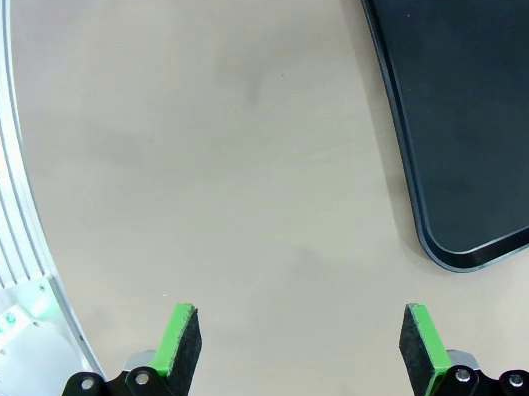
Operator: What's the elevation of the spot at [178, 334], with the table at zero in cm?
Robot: about 18.0 cm
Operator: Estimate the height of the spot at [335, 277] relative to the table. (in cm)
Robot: about 0.0 cm
